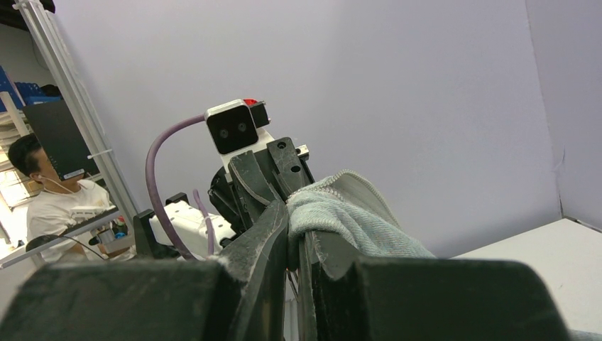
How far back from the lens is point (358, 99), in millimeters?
721 millimeters.
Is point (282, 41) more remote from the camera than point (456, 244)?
No.
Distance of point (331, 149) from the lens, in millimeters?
743 millimeters.
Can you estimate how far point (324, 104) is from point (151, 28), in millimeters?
417 millimeters.
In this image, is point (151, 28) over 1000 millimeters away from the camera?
No.
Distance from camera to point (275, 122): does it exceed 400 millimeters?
Yes.
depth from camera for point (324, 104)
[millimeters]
720 millimeters.
